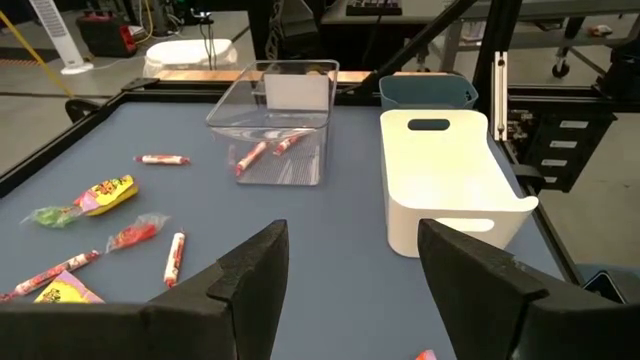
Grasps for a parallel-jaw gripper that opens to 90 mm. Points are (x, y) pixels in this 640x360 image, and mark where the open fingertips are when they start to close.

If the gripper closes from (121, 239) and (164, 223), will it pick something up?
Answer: No

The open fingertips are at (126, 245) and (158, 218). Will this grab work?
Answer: No

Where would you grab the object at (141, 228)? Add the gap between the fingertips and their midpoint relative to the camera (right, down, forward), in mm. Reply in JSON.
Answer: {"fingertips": [[136, 215], [151, 249]], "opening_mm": 71, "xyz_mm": [-218, 58, 392]}

